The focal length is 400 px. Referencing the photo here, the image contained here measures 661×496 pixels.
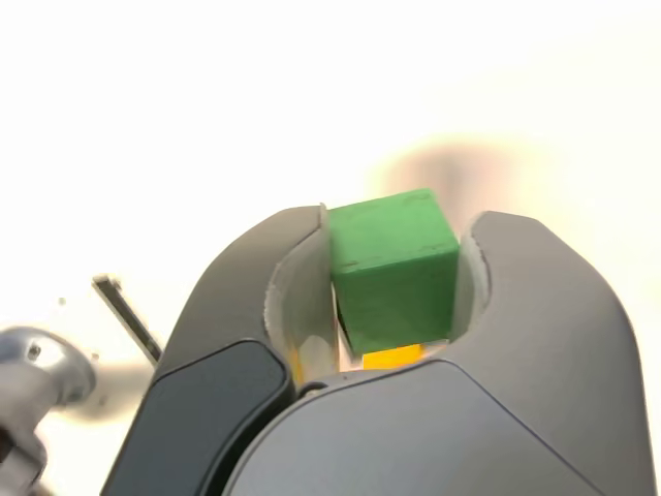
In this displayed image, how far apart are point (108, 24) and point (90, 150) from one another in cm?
8.7

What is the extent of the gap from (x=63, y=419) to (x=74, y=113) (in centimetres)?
36.0

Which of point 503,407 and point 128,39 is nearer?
point 503,407

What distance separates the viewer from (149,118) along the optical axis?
271 mm

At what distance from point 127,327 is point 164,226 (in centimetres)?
12.1

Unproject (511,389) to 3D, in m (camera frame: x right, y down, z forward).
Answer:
(0.026, 0.020, 0.057)

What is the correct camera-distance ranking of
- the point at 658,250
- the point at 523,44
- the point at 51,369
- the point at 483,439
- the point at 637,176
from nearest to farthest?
the point at 483,439 → the point at 523,44 → the point at 637,176 → the point at 658,250 → the point at 51,369

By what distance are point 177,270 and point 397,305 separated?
0.26 meters

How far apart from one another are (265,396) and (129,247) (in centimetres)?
30.3

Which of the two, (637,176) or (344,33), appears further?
(637,176)

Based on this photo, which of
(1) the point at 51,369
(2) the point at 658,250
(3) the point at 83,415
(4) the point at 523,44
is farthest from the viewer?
(3) the point at 83,415

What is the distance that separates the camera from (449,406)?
0.184 feet

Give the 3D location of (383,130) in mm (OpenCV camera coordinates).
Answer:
(36, -76, 259)

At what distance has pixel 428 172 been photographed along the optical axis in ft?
0.88

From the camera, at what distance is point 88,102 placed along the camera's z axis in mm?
269

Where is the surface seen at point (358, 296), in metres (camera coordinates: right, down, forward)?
(0.009, 0.013, 0.113)

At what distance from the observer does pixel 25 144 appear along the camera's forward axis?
0.29 metres

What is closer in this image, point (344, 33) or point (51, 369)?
point (344, 33)

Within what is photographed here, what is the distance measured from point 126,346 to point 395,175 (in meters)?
0.30

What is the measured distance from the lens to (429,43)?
23.2cm

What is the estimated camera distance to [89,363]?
1.310 feet

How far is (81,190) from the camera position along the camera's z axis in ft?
1.00

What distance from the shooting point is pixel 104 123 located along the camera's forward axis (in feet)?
0.90
